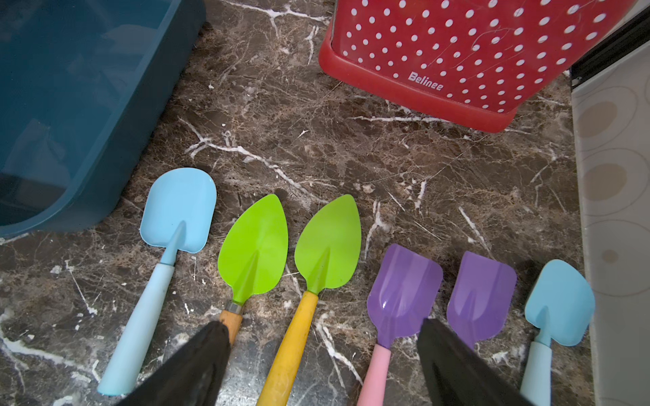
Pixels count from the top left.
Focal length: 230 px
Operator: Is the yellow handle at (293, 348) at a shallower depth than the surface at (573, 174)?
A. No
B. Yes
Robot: B. Yes
